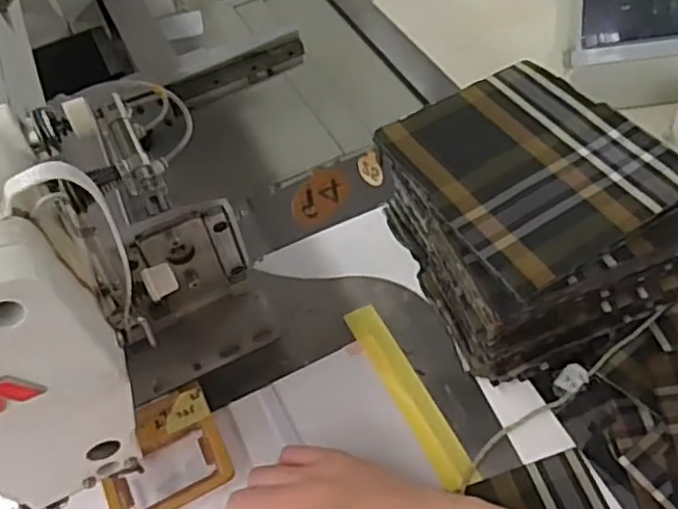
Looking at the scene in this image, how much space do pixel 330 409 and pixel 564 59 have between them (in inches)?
16.01

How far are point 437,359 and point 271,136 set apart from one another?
293mm

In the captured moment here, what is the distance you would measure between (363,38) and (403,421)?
0.459 m

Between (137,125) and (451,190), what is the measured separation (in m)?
0.329

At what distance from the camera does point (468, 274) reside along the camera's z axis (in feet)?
1.424

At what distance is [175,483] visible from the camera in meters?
0.480

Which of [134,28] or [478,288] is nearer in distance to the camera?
[478,288]

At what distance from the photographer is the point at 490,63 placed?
72.2 centimetres

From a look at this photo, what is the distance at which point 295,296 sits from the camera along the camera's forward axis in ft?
1.857

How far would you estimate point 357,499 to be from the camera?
1.274 ft

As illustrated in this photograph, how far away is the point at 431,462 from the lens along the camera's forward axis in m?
0.467

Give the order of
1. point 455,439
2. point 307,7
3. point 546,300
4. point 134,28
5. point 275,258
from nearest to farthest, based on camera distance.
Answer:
1. point 546,300
2. point 455,439
3. point 275,258
4. point 134,28
5. point 307,7

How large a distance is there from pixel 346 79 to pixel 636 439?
455mm

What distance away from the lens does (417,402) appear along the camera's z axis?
49.6 centimetres

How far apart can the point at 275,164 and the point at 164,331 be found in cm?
21.2

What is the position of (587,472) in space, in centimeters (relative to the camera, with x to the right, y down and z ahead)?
(16.1, 14.1, 45.5)

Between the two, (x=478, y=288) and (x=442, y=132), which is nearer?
(x=478, y=288)

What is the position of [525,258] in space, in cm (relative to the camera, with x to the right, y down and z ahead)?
(11.2, 0.2, 41.8)

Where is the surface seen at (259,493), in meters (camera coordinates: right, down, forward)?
(-0.046, 0.139, 0.411)

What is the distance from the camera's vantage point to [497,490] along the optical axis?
0.449m

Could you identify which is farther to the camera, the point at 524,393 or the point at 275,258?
the point at 275,258

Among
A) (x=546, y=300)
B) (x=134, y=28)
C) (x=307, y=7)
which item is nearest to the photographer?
(x=546, y=300)

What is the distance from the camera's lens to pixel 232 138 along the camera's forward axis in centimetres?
69.2
